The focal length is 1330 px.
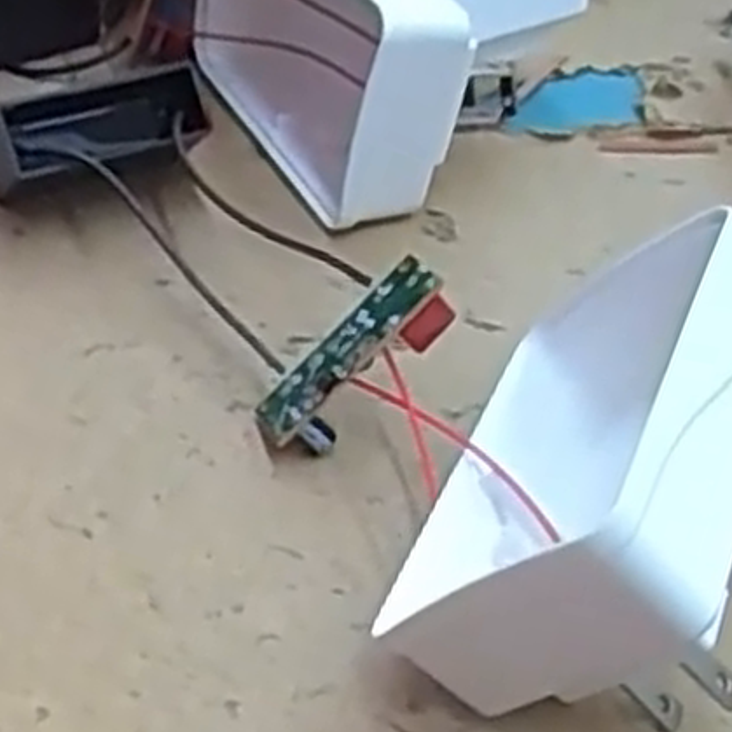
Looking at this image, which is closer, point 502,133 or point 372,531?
point 372,531

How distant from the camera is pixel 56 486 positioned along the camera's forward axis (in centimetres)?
25.0

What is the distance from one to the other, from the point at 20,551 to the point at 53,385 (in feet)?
0.148

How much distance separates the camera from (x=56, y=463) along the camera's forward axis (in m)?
0.255

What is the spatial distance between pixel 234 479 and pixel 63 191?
10.0 cm

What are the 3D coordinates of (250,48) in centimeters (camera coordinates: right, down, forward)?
(-3.0, -8.2, 35.3)

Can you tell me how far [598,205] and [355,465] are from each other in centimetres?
11.3

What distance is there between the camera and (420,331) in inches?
10.21

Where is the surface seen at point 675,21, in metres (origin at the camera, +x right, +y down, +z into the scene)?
(0.095, -0.105, 0.416)

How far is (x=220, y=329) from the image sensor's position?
28.7 cm

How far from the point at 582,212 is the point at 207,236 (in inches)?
3.68

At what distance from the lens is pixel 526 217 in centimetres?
33.4

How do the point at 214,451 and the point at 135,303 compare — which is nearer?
the point at 214,451

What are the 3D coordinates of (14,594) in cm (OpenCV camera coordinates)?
(-6.2, 4.0, 23.1)

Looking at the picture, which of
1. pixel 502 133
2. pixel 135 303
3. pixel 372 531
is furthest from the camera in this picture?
pixel 502 133

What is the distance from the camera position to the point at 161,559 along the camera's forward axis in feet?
0.784

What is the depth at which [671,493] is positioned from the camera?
0.620 feet

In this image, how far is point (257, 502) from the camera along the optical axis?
0.831 feet

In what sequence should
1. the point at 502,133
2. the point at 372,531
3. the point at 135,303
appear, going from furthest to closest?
the point at 502,133
the point at 135,303
the point at 372,531

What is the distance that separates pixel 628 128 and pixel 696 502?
191 mm

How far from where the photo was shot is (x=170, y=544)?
0.243 metres

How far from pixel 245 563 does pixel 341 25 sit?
143mm

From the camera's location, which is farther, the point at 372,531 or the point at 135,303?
the point at 135,303
